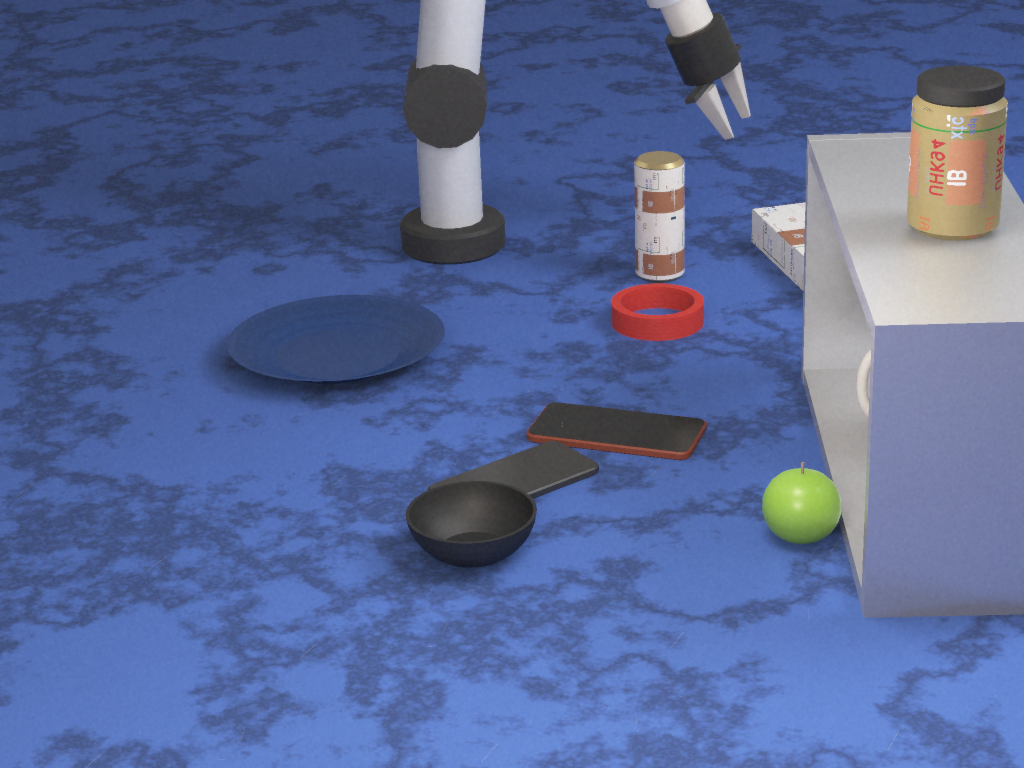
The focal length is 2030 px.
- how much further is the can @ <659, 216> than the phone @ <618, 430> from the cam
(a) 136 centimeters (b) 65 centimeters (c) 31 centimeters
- (c) 31 centimeters
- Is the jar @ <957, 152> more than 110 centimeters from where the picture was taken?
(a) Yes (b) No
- (a) Yes
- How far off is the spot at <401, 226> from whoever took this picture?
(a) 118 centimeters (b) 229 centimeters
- (b) 229 centimeters
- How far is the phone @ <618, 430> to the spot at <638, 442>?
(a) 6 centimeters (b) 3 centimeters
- (b) 3 centimeters
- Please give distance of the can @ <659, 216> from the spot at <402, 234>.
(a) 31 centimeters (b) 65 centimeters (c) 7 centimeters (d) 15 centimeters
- (a) 31 centimeters
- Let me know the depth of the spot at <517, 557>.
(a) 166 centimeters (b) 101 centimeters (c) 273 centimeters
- (a) 166 centimeters
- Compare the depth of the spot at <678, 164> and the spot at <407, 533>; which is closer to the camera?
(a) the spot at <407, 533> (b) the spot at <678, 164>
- (a) the spot at <407, 533>
